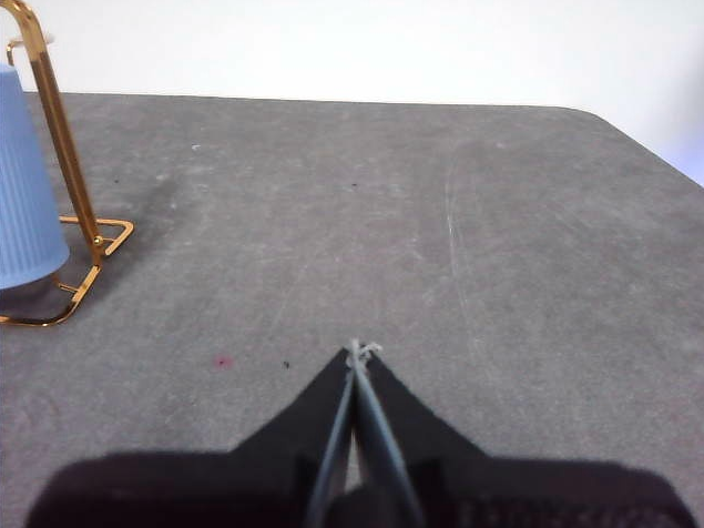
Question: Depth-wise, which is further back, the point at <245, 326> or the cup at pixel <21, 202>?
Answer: The point at <245, 326>

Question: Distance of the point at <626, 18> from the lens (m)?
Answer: About 0.675 metres

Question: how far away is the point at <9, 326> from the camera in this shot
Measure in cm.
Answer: About 30.4 centimetres

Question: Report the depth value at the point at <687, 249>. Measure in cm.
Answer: About 41.7 centimetres

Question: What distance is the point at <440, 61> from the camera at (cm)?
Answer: About 70.4 centimetres

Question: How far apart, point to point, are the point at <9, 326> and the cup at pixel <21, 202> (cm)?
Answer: About 8.5 centimetres

